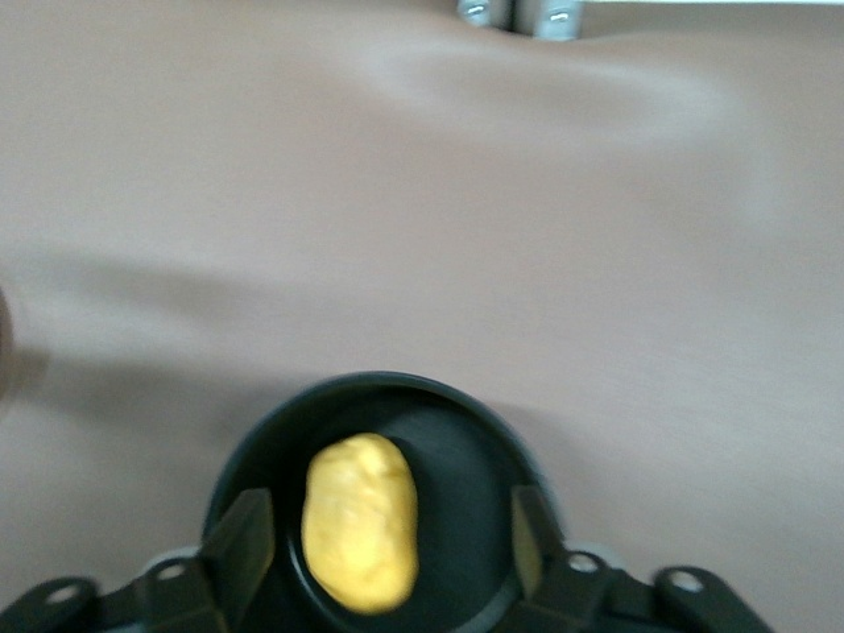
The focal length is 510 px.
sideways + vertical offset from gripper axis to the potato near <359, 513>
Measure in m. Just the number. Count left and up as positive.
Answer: (+0.022, -0.052)
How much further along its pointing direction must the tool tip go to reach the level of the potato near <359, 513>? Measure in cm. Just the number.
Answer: 9.4
